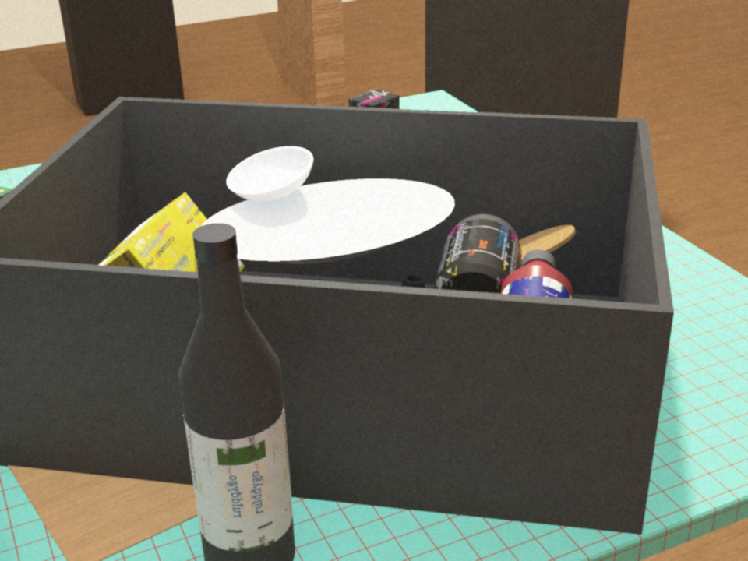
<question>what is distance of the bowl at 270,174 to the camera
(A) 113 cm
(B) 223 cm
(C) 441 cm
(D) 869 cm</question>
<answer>A</answer>
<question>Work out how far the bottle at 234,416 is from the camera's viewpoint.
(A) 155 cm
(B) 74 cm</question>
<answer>B</answer>
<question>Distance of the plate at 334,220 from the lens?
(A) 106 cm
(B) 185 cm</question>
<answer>A</answer>
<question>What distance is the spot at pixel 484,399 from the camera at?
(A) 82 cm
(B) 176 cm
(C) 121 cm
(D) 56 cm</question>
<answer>A</answer>
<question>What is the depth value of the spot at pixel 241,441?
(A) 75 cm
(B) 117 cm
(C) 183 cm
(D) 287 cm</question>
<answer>A</answer>
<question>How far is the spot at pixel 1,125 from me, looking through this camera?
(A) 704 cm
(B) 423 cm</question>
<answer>B</answer>
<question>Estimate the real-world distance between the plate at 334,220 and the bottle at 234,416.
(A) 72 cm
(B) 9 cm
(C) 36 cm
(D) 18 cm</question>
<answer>C</answer>
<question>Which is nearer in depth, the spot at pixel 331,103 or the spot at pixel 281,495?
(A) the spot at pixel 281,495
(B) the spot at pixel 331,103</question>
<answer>A</answer>
